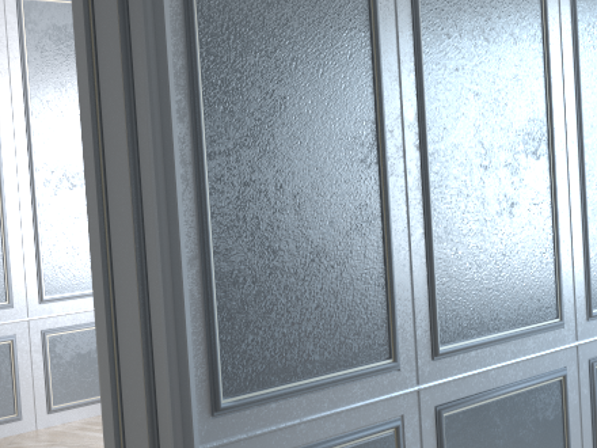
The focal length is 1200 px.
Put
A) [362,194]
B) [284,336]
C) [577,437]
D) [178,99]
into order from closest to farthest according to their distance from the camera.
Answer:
[178,99], [284,336], [362,194], [577,437]

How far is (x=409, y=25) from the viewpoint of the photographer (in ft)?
13.1

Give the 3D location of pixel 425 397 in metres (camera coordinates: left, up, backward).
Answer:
(-0.43, -0.58, -4.02)

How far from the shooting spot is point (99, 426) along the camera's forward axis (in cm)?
716

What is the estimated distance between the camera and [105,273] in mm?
3387

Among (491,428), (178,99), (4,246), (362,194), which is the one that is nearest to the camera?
(178,99)

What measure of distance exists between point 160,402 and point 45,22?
14.8 ft

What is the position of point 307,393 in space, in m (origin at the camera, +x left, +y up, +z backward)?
(-0.03, -0.51, -3.62)

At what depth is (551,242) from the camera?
15.1 feet

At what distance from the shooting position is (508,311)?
4390 millimetres

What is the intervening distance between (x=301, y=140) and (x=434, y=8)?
82cm

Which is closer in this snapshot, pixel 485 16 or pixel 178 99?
pixel 178 99

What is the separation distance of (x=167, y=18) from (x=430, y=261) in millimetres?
1319

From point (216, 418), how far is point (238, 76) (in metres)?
0.96

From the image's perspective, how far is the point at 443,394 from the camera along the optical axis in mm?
4093

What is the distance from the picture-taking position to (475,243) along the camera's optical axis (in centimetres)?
425

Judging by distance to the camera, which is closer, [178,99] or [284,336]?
[178,99]

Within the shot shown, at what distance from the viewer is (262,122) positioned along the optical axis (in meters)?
3.50

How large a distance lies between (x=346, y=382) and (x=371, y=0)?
3.98 feet

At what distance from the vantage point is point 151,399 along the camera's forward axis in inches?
130

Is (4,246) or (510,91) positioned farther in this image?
(4,246)

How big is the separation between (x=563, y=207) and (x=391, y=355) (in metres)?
1.19

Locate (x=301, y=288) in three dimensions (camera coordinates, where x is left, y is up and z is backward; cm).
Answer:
(-1, -19, -360)
